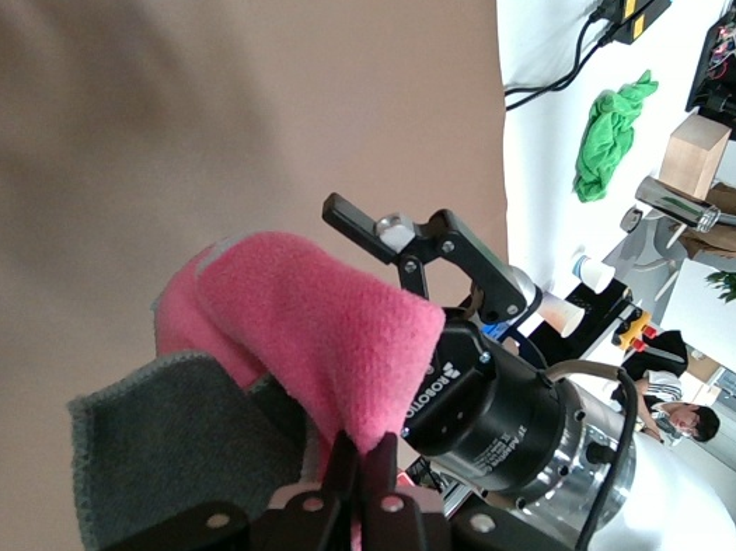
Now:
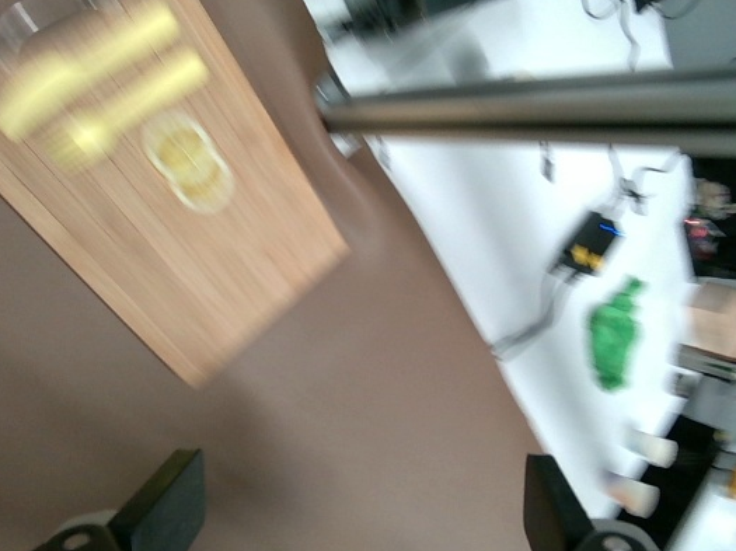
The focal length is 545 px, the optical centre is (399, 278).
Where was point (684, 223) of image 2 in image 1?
[716, 31]
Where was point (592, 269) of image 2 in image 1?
[629, 30]
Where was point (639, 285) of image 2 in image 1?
[651, 85]
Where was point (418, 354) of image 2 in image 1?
[425, 50]
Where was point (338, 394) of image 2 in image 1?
[312, 60]
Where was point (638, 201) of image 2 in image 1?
out of view
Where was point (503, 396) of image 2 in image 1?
[493, 160]
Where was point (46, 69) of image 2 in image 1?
out of view
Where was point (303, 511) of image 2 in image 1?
[230, 223]
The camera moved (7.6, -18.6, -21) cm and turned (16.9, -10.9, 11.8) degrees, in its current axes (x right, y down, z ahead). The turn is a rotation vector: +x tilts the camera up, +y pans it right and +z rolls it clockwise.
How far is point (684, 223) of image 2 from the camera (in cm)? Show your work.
Match in image 1: (716, 31)
Lens distortion: small
With the camera's turn undone = (716, 31) rotated by (-16.9, 10.9, -11.8) degrees = (783, 118)
Shift in y = 118 - 223 = -105 px
Pixels from centre = 118 - 278 = -160 px
Depth = (focal length * move down - pixels from centre * move ahead) / shift = (545 * (-18.6) - (-160) * (-21)) / (-105) = (-10137 - 3360) / (-105) = -13497 / (-105) = 128.5 cm
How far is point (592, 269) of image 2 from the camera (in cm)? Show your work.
Match in image 1: (629, 30)
Lens distortion: small
With the camera's turn undone = (629, 30) rotated by (-16.9, 10.9, -11.8) degrees = (691, 141)
Shift in y = 141 - 269 = -128 px
Pixels from centre = 141 - 278 = -137 px
Depth = (focal length * move down - pixels from centre * move ahead) / shift = (545 * (-18.6) - (-137) * (-21)) / (-128) = (-10137 - 2877) / (-128) = -13014 / (-128) = 101.7 cm
